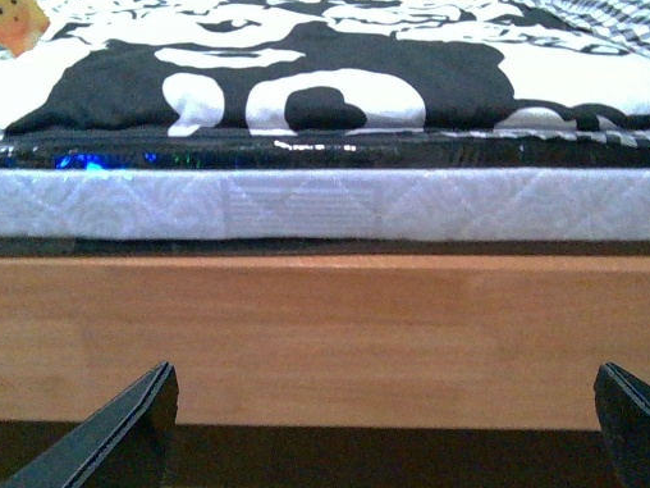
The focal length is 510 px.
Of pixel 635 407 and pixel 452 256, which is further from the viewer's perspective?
pixel 452 256

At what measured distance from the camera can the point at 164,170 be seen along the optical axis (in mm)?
345

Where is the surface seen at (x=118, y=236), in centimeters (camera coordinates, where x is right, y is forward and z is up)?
(-14.7, 36.7, 0.5)

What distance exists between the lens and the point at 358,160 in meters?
0.34

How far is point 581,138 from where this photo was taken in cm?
33.7

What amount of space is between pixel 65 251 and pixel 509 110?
320 millimetres

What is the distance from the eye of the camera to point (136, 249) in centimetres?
36.2

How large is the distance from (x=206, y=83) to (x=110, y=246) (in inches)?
5.25

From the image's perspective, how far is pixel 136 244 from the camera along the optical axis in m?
0.37

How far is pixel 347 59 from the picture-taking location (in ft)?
1.34

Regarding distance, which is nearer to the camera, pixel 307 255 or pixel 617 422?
pixel 617 422

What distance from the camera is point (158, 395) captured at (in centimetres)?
8.9

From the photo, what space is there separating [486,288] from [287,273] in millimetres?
137

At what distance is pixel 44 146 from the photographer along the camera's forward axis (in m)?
0.34

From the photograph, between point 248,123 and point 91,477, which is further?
point 248,123

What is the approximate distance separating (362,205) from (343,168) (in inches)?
1.18

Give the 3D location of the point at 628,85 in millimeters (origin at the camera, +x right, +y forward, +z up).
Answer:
(215, 356, 112)

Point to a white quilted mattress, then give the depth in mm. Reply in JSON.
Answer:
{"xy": [340, 203], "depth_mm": 355}
